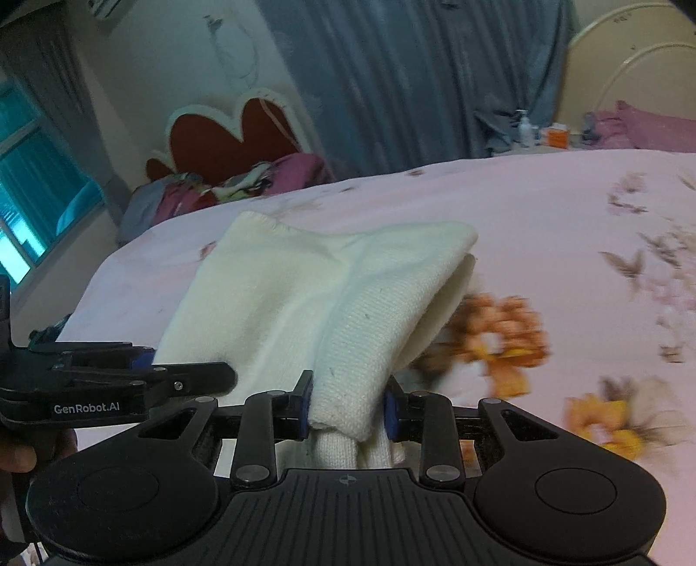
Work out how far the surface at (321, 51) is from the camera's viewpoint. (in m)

I'd say 1.180 metres.

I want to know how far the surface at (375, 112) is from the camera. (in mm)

Looks like 1360 millimetres.

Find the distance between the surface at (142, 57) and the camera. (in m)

Roughly 1.360 metres from the viewpoint.

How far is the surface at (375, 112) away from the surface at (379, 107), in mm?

Estimated: 39 millimetres.

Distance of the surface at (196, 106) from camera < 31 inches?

nope

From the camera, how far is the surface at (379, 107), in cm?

Somewhere near 133.0 centimetres.

